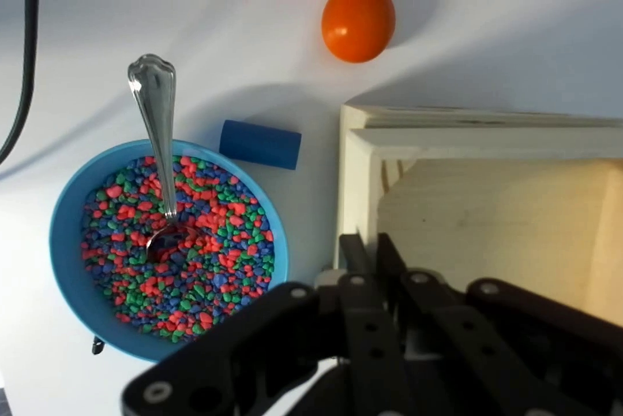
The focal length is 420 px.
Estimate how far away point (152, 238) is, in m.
0.33
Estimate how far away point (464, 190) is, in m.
0.21
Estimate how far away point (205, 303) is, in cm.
33.8
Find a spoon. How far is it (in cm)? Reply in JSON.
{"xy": [152, 95], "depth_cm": 22.8}
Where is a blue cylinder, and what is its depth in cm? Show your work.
Location: (261, 144)
Edges: (220, 137), (298, 152)
Size in the image = √((298 - 220)² + (152 - 137)²) = 79 px
Physical size ≈ 6.1 cm
Depth = focal length · physical size / size in the image = 420 · 6.1 / 79 = 32.4 cm
